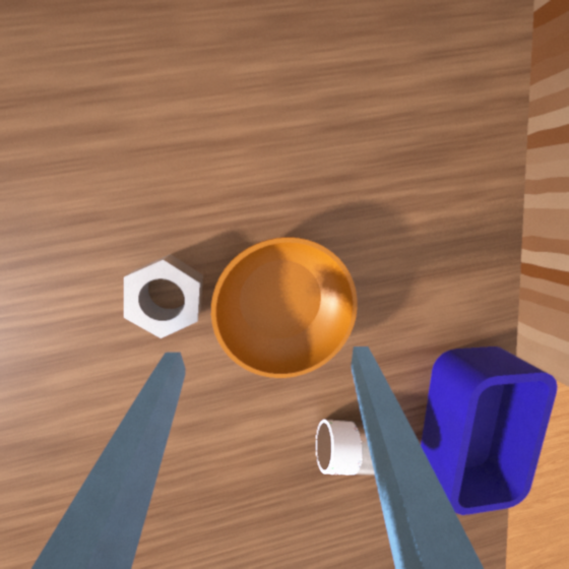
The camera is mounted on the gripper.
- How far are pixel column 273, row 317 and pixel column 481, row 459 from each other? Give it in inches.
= 8.6
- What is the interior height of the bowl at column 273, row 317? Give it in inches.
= 0.8
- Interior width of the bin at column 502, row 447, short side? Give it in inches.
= 2.1
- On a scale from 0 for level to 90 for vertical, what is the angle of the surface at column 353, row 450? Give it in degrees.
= 34
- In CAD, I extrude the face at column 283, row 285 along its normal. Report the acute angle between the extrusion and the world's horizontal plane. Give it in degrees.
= 90
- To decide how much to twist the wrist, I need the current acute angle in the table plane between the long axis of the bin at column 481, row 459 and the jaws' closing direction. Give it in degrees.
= 87
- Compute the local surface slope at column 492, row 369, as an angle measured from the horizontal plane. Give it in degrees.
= 90
